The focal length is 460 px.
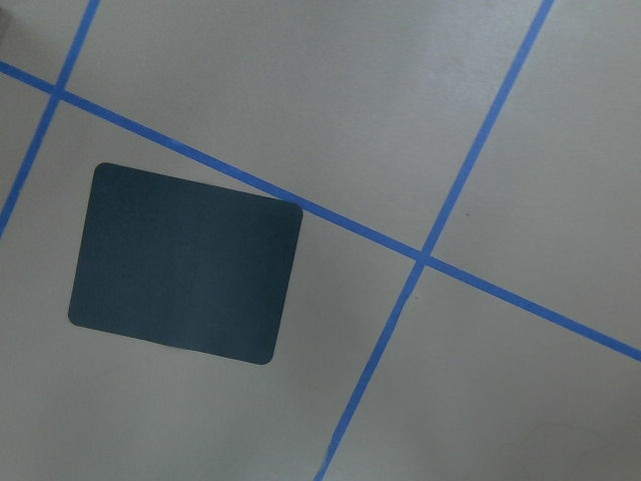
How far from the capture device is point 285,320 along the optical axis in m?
0.46

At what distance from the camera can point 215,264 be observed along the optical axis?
1.501ft

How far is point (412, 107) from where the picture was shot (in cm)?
44.8

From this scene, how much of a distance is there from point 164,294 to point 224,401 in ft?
0.41

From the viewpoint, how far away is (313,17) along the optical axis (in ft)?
1.46

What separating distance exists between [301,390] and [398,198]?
8.42 inches

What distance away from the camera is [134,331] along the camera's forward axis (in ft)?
1.51

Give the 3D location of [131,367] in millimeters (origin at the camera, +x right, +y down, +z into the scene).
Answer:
(-190, 129, 464)

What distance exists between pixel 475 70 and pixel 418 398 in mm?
328

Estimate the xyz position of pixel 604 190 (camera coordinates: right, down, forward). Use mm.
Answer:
(278, -47, 452)

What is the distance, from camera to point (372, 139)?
0.45m

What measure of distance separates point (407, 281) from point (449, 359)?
3.53 inches

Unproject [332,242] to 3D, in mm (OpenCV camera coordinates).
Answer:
(11, 3, 456)

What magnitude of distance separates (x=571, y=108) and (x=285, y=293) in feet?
1.09

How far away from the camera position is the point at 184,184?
45.3cm

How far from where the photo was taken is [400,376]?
46.3cm

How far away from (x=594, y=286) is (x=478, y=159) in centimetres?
17.1

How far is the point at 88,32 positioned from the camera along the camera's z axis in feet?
1.46
